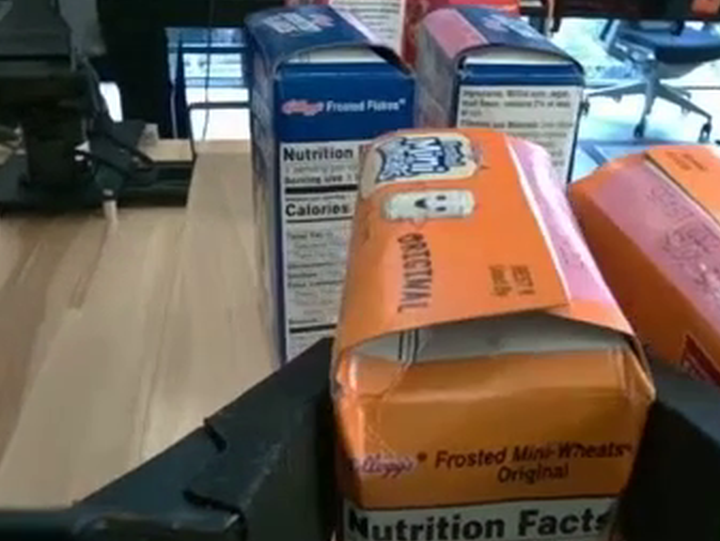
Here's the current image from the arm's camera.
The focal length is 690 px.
**Do we move right or left to line up with the blue cereal box seen at x=498, y=80?**
Right

**In the hand cam, gripper up or down to aim squarely at the blue cereal box seen at x=498, y=80?**
Up

**So how far away from us is the blue cereal box seen at x=498, y=80 in this picture in centimeters?**
20.0 cm

